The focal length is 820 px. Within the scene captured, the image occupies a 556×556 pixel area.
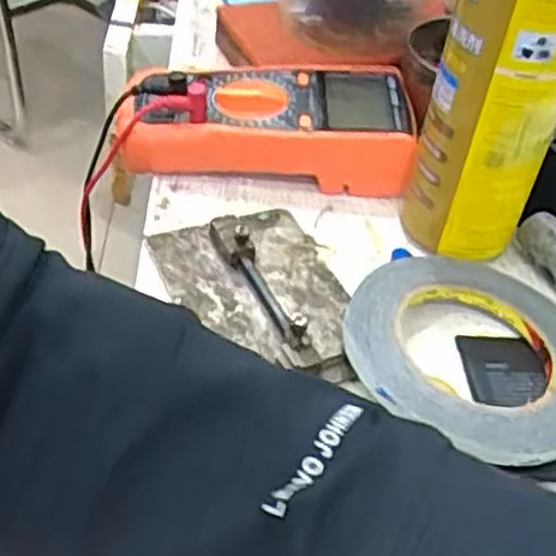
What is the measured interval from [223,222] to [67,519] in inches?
8.58

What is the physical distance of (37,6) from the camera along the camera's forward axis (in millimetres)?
2197

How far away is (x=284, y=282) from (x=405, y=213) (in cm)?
9.0

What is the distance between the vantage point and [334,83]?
53.0 centimetres

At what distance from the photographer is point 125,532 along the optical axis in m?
0.264

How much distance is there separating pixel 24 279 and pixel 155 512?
0.098m

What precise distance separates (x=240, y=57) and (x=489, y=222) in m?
0.232

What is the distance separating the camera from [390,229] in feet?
1.645

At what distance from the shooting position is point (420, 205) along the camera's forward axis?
0.469 m

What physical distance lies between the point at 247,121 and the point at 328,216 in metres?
0.075

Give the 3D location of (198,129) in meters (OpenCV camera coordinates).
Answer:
(-0.047, -0.088, 0.479)

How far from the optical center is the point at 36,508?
0.272m

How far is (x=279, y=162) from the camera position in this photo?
1.634 feet

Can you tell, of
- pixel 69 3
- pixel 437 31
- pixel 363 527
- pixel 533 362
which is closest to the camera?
pixel 363 527

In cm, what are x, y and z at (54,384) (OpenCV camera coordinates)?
(-7.5, 3.6, 27.5)

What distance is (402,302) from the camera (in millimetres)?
401

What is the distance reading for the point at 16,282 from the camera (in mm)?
294

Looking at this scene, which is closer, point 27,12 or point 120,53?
point 120,53

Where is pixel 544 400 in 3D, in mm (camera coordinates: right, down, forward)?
(122, 56, 383)

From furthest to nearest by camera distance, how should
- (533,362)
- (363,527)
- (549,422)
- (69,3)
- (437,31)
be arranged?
(69,3), (437,31), (533,362), (549,422), (363,527)

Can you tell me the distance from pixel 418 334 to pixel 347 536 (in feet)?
0.666

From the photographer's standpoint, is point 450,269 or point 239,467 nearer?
point 239,467

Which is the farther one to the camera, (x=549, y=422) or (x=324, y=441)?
(x=549, y=422)
